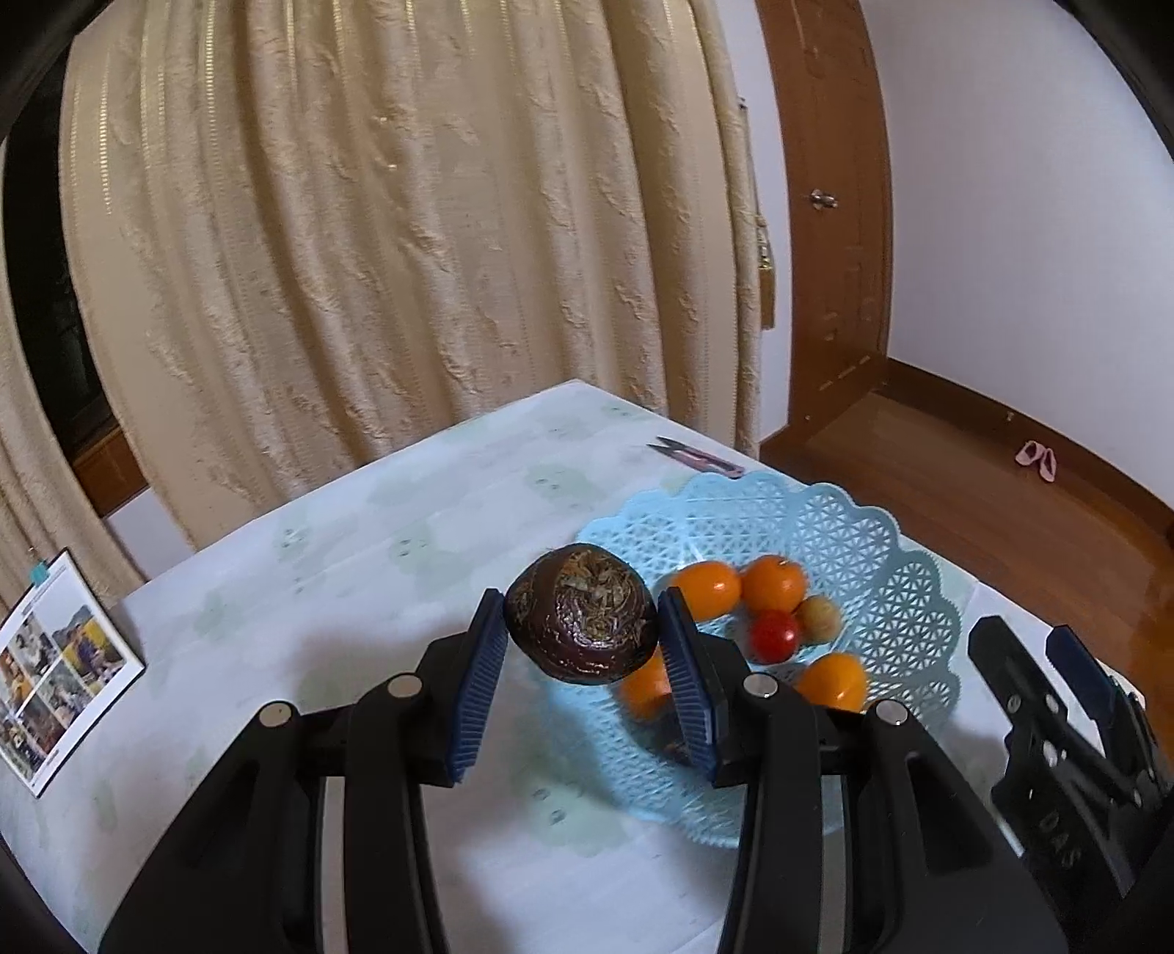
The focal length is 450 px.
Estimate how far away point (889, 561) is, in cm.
20.7
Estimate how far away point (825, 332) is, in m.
1.416
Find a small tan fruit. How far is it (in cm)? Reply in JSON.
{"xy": [819, 617], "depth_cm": 20.7}
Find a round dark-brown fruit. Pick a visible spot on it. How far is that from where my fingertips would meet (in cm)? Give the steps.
Where the fingertips would meet: pixel (581, 602), depth ≈ 13.1 cm
Round dark-brown fruit: pixel (580, 624), depth ≈ 10.4 cm
Ahead = object depth - fingertip depth = 10.4 - 13.1 = -2.7 cm
Right of the fingertips ≈ 0.0 cm
Down from the fingertips ≈ -0.2 cm
Total distance = sqrt(ahead^2 + right^2 + down^2) = sqrt((-2.7)^2 + 0.0^2 + (-0.2)^2) = 2.7 cm
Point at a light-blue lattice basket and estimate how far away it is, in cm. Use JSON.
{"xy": [881, 529], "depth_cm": 21.4}
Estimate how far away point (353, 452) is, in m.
0.660
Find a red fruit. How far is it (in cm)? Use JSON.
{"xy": [773, 635], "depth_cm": 20.4}
